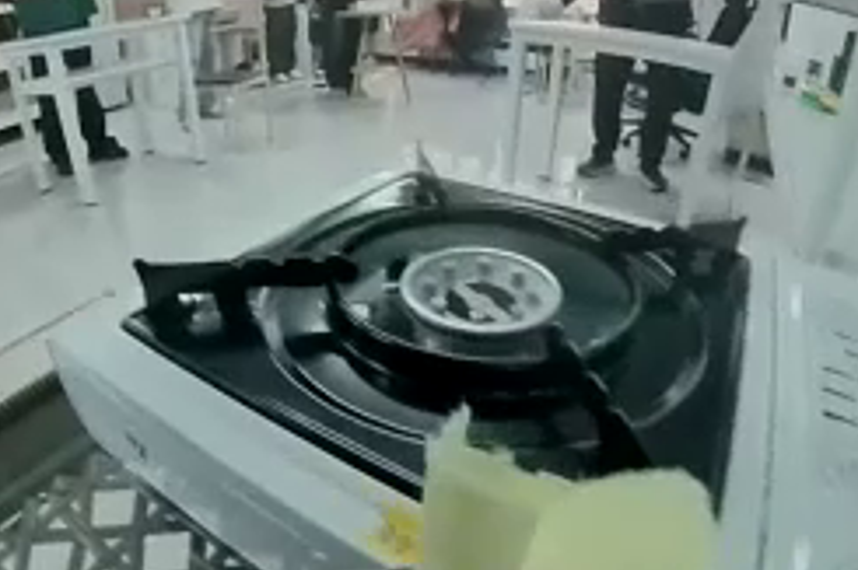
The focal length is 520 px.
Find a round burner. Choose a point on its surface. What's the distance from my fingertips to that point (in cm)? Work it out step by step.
Where the fingertips would meet: pixel (404, 562), depth ≈ 10.7 cm
Round burner: pixel (478, 291), depth ≈ 23.3 cm
Forward = object depth − fingertip depth = 23.3 − 10.7 = 12.6 cm
Right of the fingertips ≈ 2.5 cm
Down from the fingertips ≈ -6.3 cm
Total distance = √(forward² + right² + down²) = √(12.6² + 2.5² + (-6.3)²) = 14.3 cm
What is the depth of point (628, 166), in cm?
276.1
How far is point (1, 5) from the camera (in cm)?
290.6
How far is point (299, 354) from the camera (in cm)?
18.1
